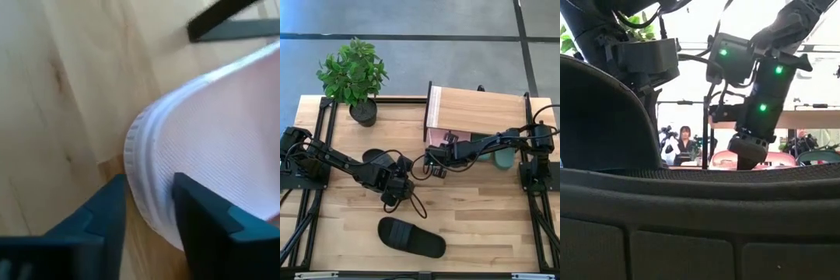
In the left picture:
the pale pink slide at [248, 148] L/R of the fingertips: right
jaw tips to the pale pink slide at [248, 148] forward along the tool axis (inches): 1.0
